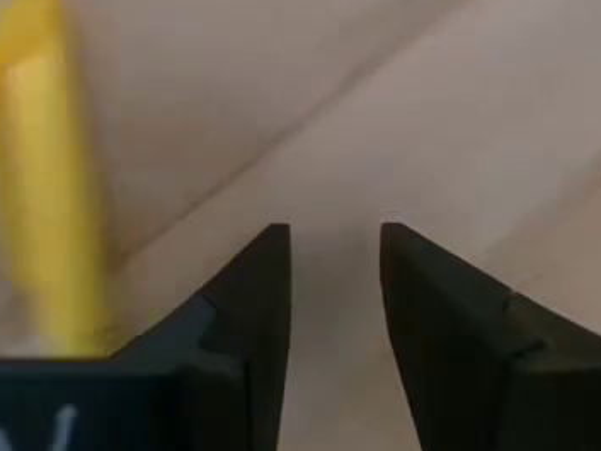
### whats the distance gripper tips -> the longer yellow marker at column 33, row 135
6.0 cm.

